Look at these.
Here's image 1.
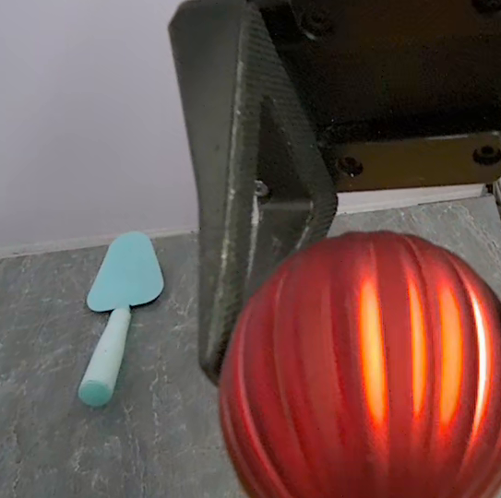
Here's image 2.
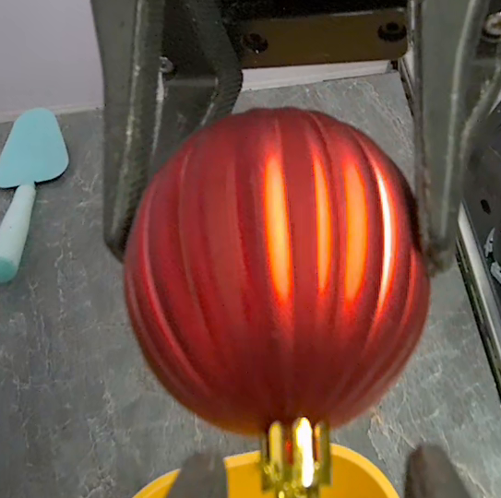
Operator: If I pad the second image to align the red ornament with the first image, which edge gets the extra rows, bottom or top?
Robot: top
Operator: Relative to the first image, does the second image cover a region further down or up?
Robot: down
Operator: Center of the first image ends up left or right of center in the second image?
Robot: left
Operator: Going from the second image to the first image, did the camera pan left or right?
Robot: left
